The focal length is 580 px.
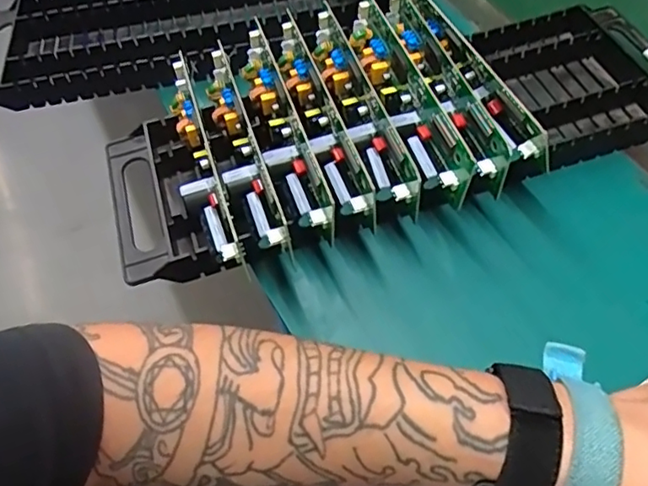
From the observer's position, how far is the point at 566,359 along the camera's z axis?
319 mm

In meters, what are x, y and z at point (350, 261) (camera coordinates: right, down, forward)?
(0.019, 0.013, 0.428)

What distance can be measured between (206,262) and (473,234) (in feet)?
0.664

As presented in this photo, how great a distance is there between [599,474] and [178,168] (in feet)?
1.181

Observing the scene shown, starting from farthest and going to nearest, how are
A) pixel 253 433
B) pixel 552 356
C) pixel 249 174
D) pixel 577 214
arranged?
pixel 577 214
pixel 249 174
pixel 552 356
pixel 253 433

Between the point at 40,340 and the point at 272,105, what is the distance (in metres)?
0.253

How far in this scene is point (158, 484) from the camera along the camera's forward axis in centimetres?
27.7

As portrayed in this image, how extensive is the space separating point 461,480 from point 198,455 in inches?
4.53

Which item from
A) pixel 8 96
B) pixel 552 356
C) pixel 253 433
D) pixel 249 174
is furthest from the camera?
pixel 8 96

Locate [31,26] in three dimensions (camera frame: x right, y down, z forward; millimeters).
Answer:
(-305, -225, 580)

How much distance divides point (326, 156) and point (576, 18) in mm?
280

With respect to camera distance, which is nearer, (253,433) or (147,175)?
(253,433)

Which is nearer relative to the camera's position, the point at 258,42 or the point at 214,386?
the point at 214,386

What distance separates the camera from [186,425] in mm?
263

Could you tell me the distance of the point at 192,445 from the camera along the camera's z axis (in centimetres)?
26.4

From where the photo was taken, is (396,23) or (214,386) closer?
(214,386)

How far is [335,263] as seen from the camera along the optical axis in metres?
0.429

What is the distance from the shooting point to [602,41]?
507 mm

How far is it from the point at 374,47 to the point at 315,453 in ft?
1.062

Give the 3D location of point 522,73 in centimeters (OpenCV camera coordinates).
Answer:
(17.4, -14.9, 50.9)

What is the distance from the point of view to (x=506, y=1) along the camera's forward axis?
58.2cm

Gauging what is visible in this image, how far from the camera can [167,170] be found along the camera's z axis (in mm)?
473

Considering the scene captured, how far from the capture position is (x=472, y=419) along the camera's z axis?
259 mm
